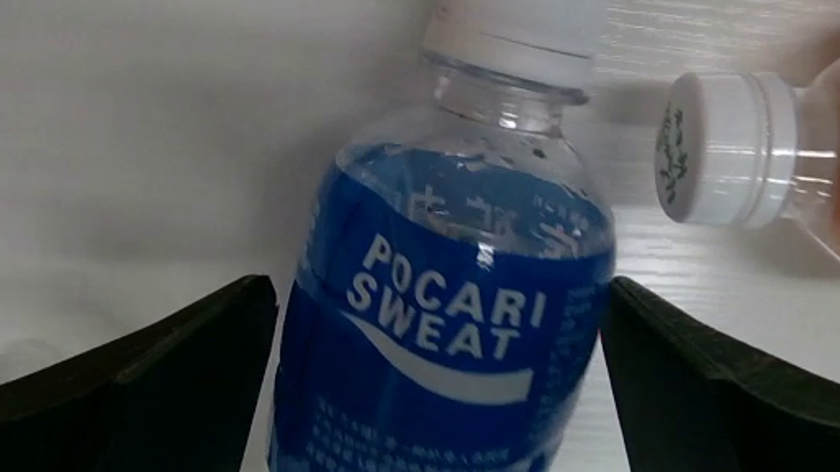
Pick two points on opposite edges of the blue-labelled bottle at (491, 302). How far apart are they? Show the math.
Real size ≈ 5.5 cm
Endpoints: (303, 251), (597, 331)
Apparent size = √((597 - 303)² + (331 - 251)²) = 305 px
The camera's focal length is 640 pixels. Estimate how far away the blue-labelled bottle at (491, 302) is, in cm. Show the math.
Distance from the camera = focal length · real size / apparent size = 640 · 5.5 / 305 = 11.5 cm
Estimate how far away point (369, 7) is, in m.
0.145
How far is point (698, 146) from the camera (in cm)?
11.5
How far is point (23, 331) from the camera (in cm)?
17.6
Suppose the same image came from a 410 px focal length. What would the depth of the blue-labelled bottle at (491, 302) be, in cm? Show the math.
Distance from the camera = focal length · real size / apparent size = 410 · 5.5 / 305 = 7.4 cm
